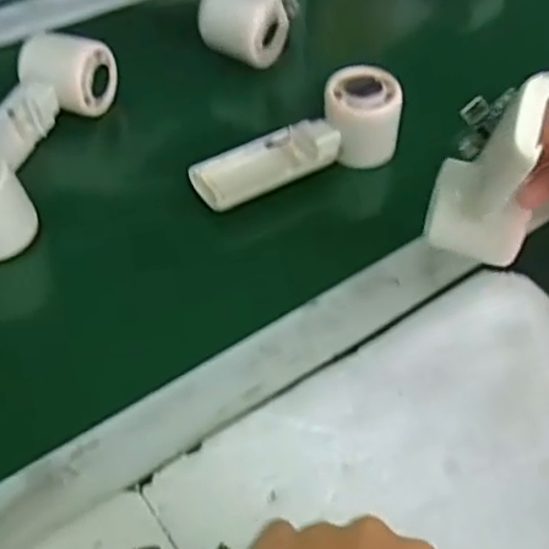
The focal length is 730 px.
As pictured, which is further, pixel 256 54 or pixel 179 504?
pixel 256 54

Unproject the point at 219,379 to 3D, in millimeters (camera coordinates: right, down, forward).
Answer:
(-32, 62, 432)

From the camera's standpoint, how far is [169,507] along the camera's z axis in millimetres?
369

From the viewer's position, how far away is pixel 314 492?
37.2cm

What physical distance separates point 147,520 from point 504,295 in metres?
0.247

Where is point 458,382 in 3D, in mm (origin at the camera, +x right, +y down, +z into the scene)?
(104, 61, 407)

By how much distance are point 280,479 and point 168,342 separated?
10.73 inches

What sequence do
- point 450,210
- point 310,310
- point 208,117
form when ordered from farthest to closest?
point 208,117, point 310,310, point 450,210

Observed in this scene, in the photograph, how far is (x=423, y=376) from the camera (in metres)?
0.411

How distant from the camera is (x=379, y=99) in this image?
1.728 ft

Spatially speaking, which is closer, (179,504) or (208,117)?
(179,504)

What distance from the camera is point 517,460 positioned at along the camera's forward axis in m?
0.380

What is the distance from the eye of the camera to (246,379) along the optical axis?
43.2 centimetres

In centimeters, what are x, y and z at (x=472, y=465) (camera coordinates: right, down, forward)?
(10.4, 10.0, 37.7)

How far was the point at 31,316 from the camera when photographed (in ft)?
1.826

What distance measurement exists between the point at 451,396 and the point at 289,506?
0.357ft

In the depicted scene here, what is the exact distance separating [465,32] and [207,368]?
1.740 feet

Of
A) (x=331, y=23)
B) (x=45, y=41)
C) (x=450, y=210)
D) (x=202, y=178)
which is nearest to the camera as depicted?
(x=450, y=210)

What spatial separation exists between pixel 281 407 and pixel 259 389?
0.026 meters

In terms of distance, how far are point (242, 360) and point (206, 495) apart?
91 millimetres

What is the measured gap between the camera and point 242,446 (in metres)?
0.392

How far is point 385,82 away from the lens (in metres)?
0.536

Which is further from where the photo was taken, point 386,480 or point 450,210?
point 450,210
